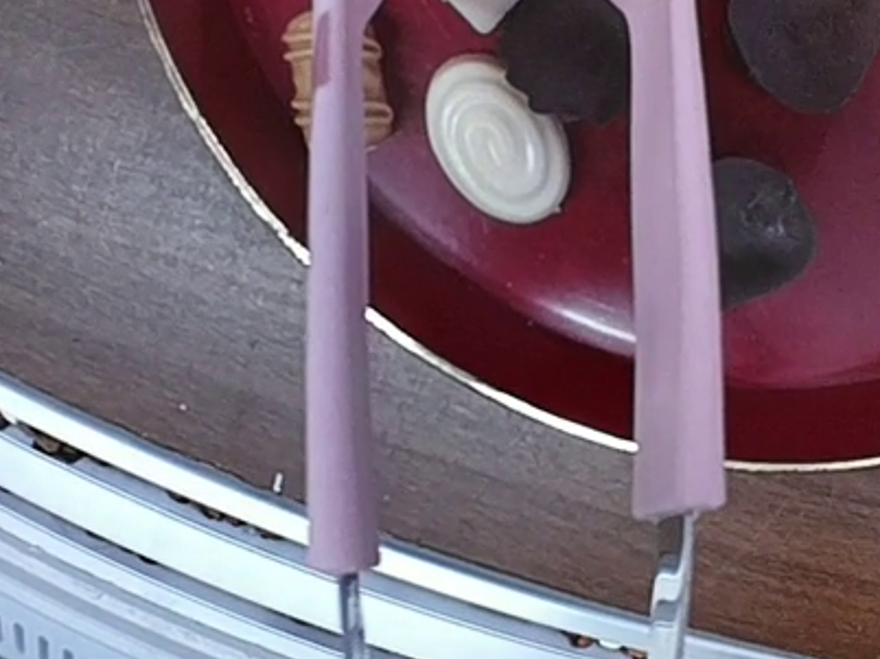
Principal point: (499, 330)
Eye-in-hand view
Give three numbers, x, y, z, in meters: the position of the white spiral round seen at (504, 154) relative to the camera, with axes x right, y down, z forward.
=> 0.001, -0.035, 0.147
